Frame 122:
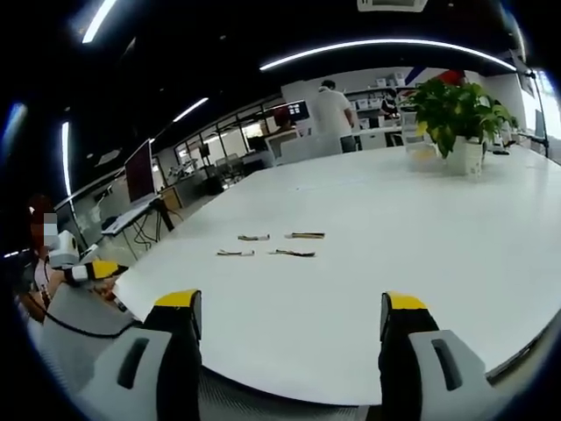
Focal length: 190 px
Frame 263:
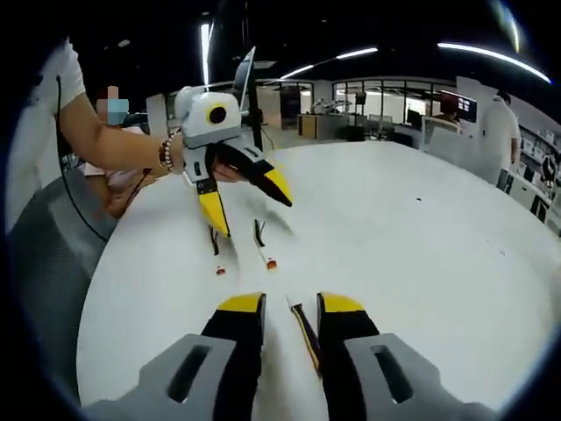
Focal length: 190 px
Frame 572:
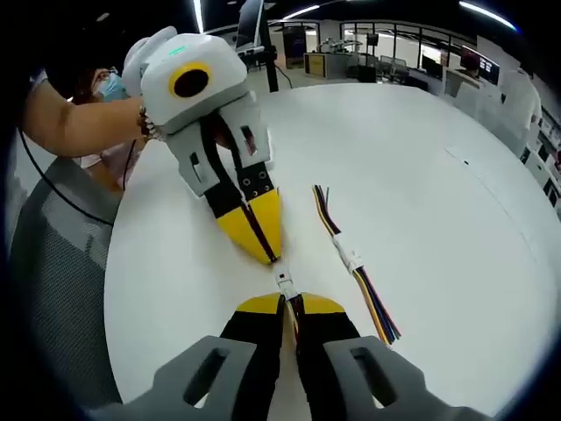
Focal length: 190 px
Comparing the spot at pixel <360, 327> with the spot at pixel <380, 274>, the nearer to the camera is the spot at pixel <360, 327>.
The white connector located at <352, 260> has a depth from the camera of 5.2 inches.
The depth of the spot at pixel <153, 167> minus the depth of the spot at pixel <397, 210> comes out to 4.7 inches.
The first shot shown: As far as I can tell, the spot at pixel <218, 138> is 215.3 inches from the camera.
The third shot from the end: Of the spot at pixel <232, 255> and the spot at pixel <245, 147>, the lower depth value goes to the spot at pixel <232, 255>.
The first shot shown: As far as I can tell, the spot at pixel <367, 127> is 172.2 inches from the camera.
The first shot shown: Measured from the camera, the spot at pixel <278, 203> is 23.0 inches away.
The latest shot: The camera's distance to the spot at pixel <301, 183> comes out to 7.9 inches.
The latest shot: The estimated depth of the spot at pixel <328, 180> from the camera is 7.9 inches.
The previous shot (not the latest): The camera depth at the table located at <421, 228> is 8.8 inches.
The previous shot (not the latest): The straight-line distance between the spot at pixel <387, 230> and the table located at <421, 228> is 2.4 inches.
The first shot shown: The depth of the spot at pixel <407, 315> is 2.8 inches.
